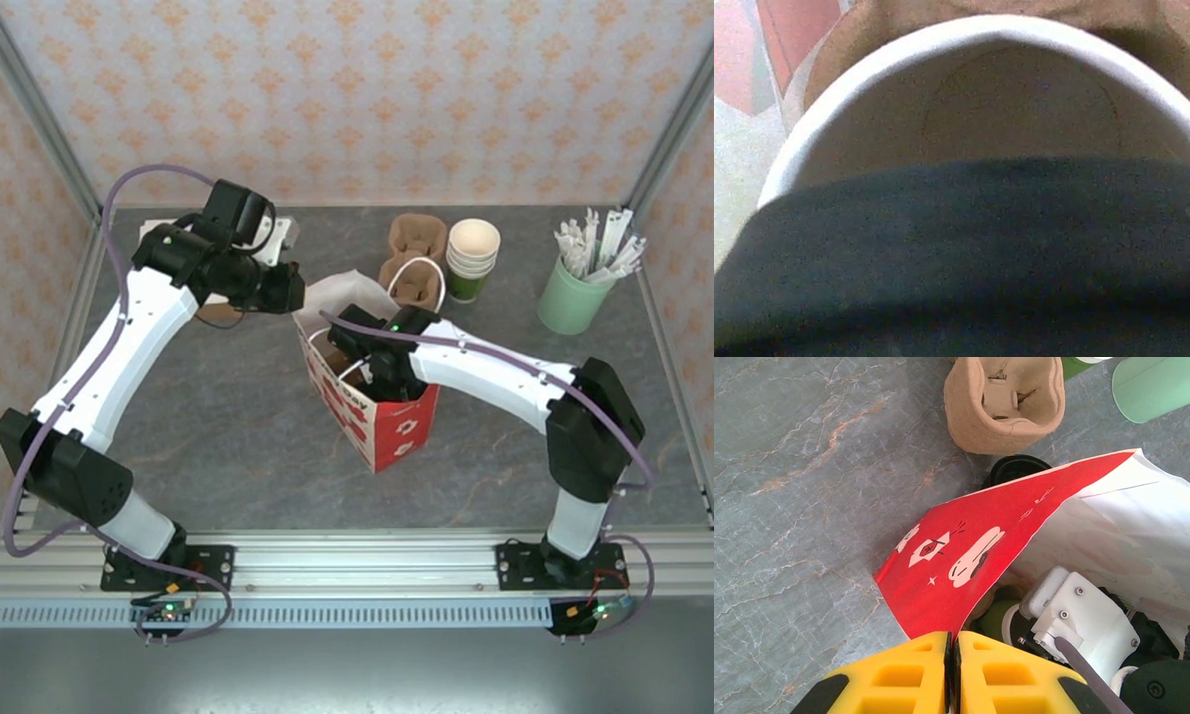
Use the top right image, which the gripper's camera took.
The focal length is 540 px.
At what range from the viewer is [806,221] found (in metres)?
0.07

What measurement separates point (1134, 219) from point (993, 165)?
18mm

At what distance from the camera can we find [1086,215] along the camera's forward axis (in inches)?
2.39

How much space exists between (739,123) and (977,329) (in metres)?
0.14

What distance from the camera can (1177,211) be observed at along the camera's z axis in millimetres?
60

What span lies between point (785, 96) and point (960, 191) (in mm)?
114

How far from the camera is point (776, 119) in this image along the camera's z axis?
0.556 ft

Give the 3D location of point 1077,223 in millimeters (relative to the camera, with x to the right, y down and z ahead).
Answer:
(14, 5, 60)

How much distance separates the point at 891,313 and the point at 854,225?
0.01m

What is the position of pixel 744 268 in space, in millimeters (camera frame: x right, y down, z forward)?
(-24, 10, 67)

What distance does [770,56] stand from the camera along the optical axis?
160mm

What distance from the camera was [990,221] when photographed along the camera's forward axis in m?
0.06

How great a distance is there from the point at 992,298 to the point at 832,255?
0.76 inches

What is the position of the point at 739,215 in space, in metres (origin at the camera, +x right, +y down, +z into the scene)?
(-0.068, 0.011, 0.188)

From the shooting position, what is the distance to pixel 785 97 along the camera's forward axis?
6.49 inches

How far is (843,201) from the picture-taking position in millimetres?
69

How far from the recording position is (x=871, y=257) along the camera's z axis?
0.06 m
